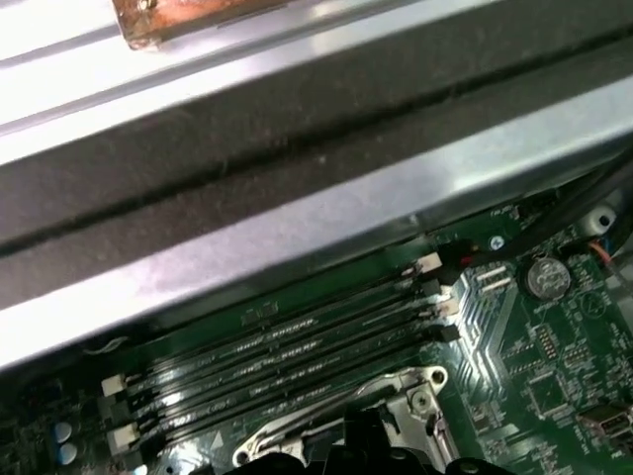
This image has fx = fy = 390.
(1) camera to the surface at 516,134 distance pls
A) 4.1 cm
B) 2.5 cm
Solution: A)
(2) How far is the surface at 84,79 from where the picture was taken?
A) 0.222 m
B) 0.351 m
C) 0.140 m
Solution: A)
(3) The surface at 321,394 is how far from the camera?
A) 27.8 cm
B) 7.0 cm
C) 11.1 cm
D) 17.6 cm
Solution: D)
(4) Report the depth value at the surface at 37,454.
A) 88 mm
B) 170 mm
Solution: B)
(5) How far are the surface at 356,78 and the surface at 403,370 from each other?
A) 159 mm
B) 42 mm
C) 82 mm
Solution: A)
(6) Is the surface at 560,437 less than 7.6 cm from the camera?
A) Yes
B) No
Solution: B)
